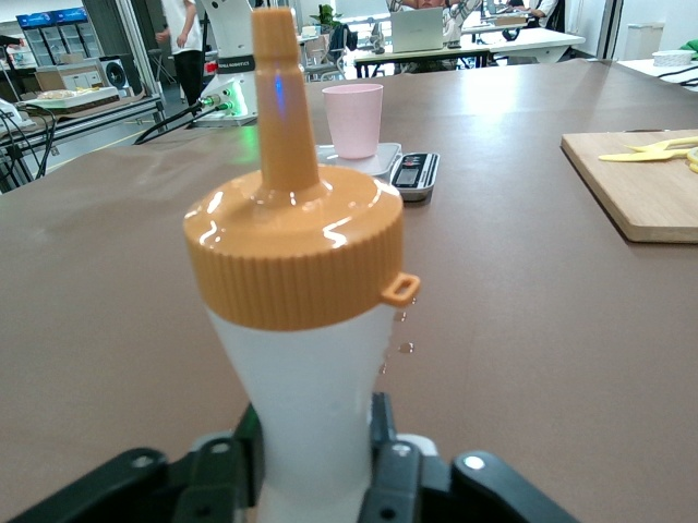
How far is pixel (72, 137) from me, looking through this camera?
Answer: 60.2 inches
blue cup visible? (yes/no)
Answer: no
